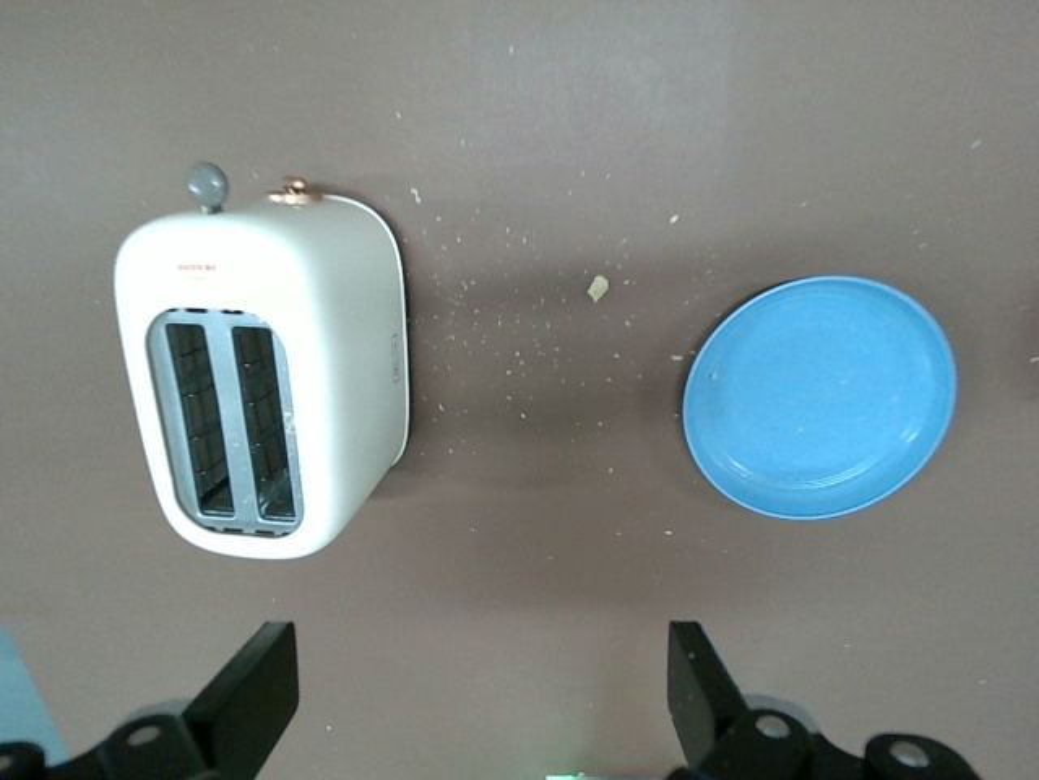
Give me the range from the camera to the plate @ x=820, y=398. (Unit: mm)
Roughly 496 mm
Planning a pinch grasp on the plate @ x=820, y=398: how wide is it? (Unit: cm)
Roughly 19.8 cm
